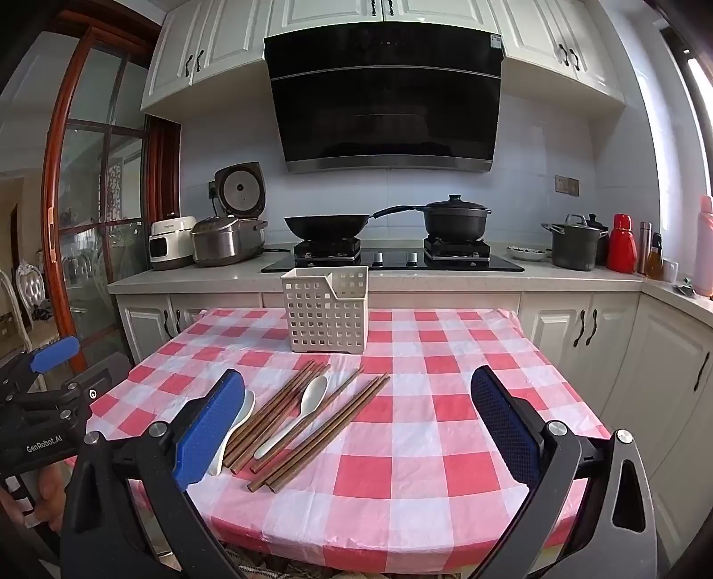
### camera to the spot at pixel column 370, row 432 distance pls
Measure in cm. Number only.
30.5

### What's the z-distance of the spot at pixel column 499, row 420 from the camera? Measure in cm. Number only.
8.1

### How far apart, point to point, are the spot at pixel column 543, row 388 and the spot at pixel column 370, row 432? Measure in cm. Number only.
27.7

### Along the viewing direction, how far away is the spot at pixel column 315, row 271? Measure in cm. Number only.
53.8

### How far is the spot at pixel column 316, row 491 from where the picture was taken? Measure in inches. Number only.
8.6

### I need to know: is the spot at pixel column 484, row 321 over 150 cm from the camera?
No.

